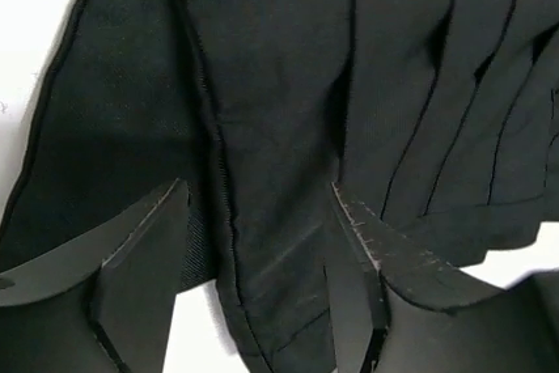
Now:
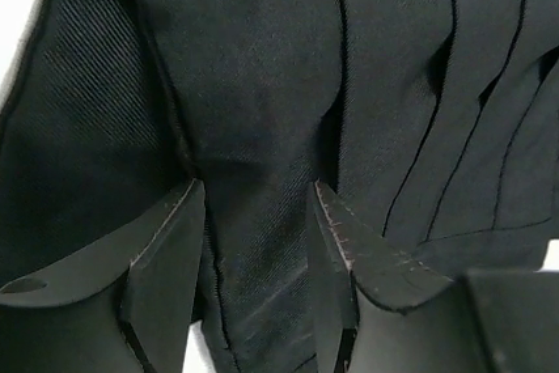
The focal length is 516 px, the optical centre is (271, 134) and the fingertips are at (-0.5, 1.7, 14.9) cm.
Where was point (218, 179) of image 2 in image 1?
[236, 138]
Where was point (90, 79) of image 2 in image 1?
[128, 41]
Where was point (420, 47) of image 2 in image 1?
[421, 23]
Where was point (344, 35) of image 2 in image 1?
[353, 8]
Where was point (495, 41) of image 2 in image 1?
[490, 20]
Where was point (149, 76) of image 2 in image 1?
[180, 40]
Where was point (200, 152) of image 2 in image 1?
[222, 112]
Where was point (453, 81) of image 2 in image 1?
[450, 56]
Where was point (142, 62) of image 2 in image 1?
[173, 27]
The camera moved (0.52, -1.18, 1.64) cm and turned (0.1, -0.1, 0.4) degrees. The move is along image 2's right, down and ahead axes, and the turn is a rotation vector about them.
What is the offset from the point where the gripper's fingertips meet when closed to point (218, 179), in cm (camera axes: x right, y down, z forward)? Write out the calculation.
Match in image 1: (236, 138)
Lens distortion: small
Without the rotation = (236, 138) rotated by (-0.1, 0.1, -0.4) degrees = (237, 139)
Shift in y = 139 - 179 = -40 px
Pixels from centre = 139 - 134 = 5 px
Depth = (focal length * move down - pixels from centre * move ahead) / shift = (516 * (-1.18) - 5 * 1.64) / (-40) = (-608.88 - 8.2) / (-40) = -617.08 / (-40) = 15.4 cm
Right of the camera = (x - centre x) * depth / focal length = (218 - 271) * 15.4 / 516 = -1.6 cm
Down from the camera = (y - centre y) * depth / focal length = (179 - 134) * 15.4 / 516 = 1.3 cm
Offset = (right, down, depth) - fingertips = (-1.6, 1.3, 15.4) - (-0.5, 1.7, 14.9) = (-1.1, -0.4, 0.5) cm
Between the fingers? maybe
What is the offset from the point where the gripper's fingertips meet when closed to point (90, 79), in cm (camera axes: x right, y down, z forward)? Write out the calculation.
Match in image 1: (128, 41)
Lens distortion: small
Without the rotation = (128, 41) rotated by (-0.1, 0.1, -0.4) degrees = (128, 43)
Shift in x = 128 - 90 = 38 px
Pixels from centre = 128 - 271 = -143 px
Depth = (focal length * move right - pixels from centre * move ahead) / shift = (516 * 0.52 - (-143) * 1.64) / 38 = (268.32 - (-234.52)) / 38 = 502.84 / 38 = 13.2 cm
Right of the camera = (x - centre x) * depth / focal length = (90 - 271) * 13.2 / 516 = -4.6 cm
Down from the camera = (y - centre y) * depth / focal length = (79 - 134) * 13.2 / 516 = -1.4 cm
Offset = (right, down, depth) - fingertips = (-4.6, -1.4, 13.2) - (-0.5, 1.7, 14.9) = (-4.1, -3.1, -1.7) cm
Between the fingers? no
